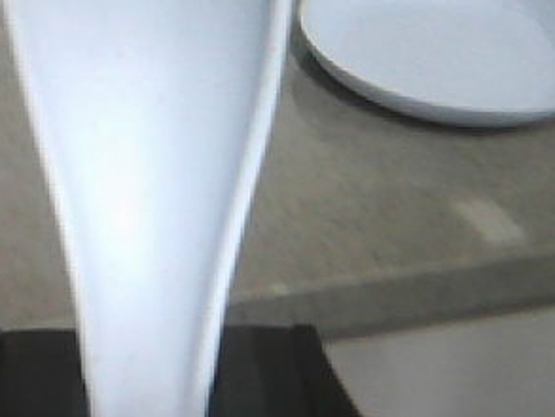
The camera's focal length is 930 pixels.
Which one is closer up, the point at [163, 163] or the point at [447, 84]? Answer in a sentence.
Of the point at [163, 163] and the point at [447, 84], nearest the camera position is the point at [163, 163].

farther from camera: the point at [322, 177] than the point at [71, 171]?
Yes

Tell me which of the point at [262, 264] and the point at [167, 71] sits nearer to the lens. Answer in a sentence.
Out of the point at [262, 264] and the point at [167, 71], closest to the camera is the point at [167, 71].

